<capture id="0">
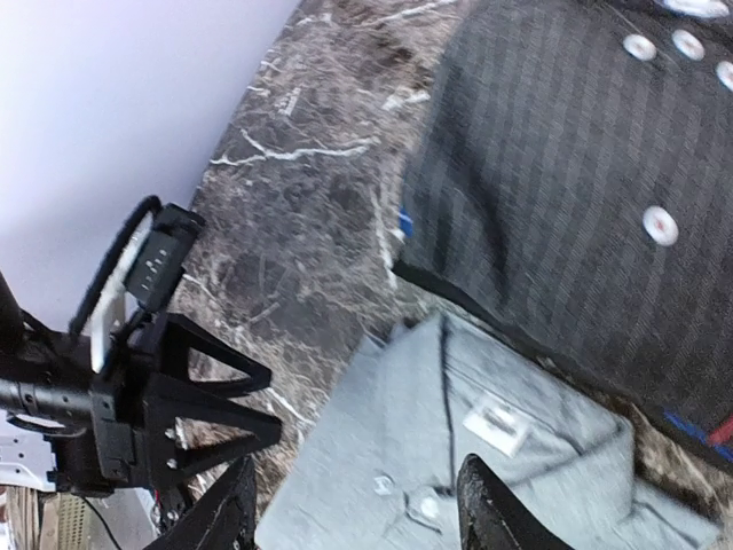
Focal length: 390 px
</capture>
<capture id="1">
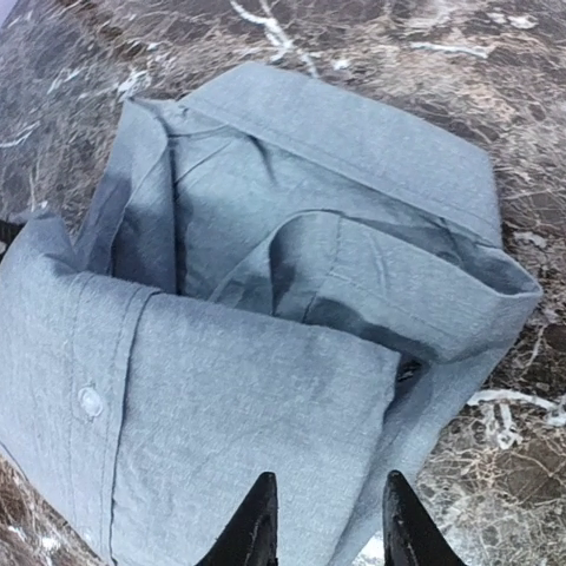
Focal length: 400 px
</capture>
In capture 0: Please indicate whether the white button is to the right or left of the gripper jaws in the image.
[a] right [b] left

[a]

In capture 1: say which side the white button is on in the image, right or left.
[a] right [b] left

[b]

